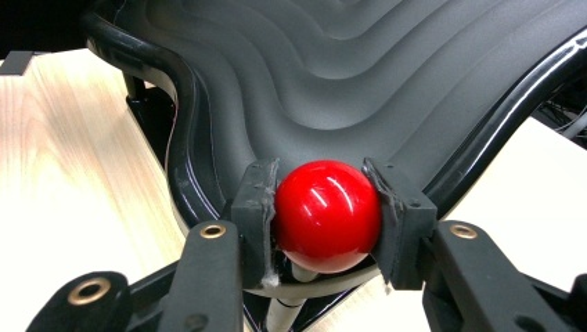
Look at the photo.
the spot at pixel (36, 98) camera depth (inches): 11.4
estimated depth of the red knob @ (327, 213) (inches): 3.1
the spot at pixel (47, 143) depth (inches): 10.2
the spot at pixel (18, 103) or the spot at pixel (177, 158) farther away: spot at pixel (18, 103)
camera range to the spot at pixel (386, 28) (inches): 7.0
the spot at pixel (90, 209) observed depth (inches): 8.8
